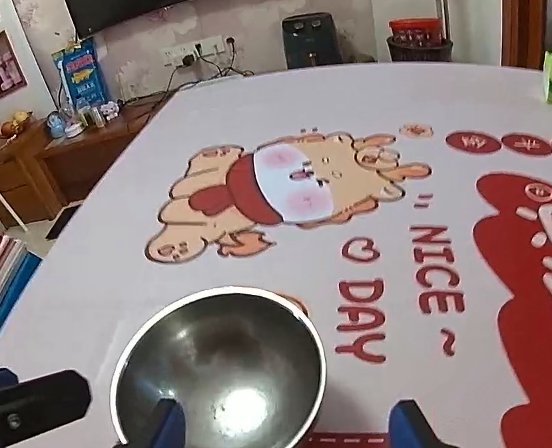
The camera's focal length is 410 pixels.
Give me the range from the camera to the spot at pixel <23, 173>. In metres, please. Answer: 1.87 m
Give me the range from the camera to the spot at pixel <184, 33>. In metres, please. Answer: 1.86 m
Give me the range from the camera to the spot at pixel <96, 323>. In metres, please. Answer: 0.31 m
Give me the range from the camera to the spot at pixel <202, 78>. In metres, please. Answer: 1.98 m
